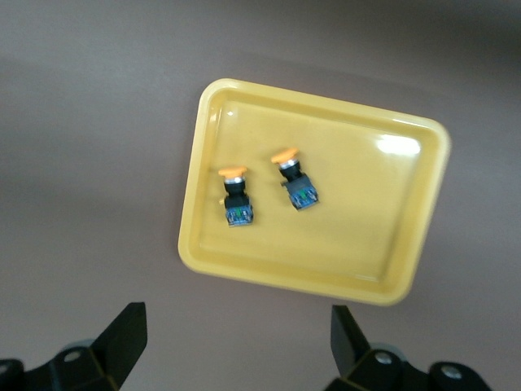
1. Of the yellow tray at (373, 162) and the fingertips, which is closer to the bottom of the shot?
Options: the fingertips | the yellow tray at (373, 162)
the fingertips
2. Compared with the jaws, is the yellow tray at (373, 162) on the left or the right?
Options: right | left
right
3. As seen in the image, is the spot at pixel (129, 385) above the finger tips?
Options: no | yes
no
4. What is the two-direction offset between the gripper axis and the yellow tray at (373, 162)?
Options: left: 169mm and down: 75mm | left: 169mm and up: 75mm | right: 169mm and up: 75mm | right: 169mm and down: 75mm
right: 169mm and up: 75mm
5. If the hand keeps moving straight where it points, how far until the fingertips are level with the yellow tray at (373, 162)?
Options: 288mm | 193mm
288mm
